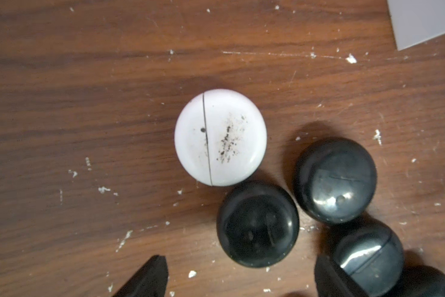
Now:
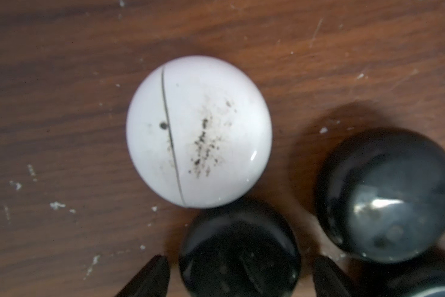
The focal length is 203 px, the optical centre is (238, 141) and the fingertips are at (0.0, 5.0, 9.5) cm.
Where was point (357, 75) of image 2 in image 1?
[317, 104]
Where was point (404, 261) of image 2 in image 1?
[349, 221]
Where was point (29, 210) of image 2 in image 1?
[80, 193]
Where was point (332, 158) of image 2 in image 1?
[302, 156]
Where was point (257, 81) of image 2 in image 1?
[257, 105]
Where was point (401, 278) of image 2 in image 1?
[349, 237]
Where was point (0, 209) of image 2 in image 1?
[56, 192]
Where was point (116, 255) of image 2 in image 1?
[146, 230]
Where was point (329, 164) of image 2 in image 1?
[301, 160]
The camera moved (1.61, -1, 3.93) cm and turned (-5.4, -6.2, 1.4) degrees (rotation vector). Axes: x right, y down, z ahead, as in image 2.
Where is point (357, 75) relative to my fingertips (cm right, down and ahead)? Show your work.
Same point in image 1: (317, 104)
Lens distortion: small, but non-square pixels can throw off triangulation
Depth by eye ≈ 7.8 cm
Right of the camera = (x - centre x) · depth / focal length = (357 - 238) · 7.8 / 203 = 4.6 cm
Down from the camera = (y - centre y) · depth / focal length = (75 - 141) · 7.8 / 203 = -2.5 cm
Offset = (right, down, depth) - fingertips = (4.6, -2.5, 7.8) - (0.0, 5.0, 9.5) = (4.6, -7.5, -1.7) cm
Between the fingers? no
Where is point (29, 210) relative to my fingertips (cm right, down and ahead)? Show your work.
Same point in image 1: (80, 193)
Lens distortion: small
Without the rotation = (80, 193) rotated by (5.4, 6.2, -1.4) degrees = (116, 173)
Shift in x = 116 - 29 = 87 px
Pixels from centre = 116 - 238 = -122 px
Depth = (focal length · move right - pixels from centre · move ahead) / shift = (203 · 1.61 - (-122) · 3.93) / 87 = (326.83 - (-479.46)) / 87 = 806.29 / 87 = 9.3 cm
Right of the camera ≈ -9.6 cm
Down from the camera ≈ 3.0 cm
Offset = (right, down, depth) - fingertips = (-9.6, 3.0, 9.3) - (0.0, 5.0, 9.5) = (-9.6, -2.0, -0.2) cm
Between the fingers? no
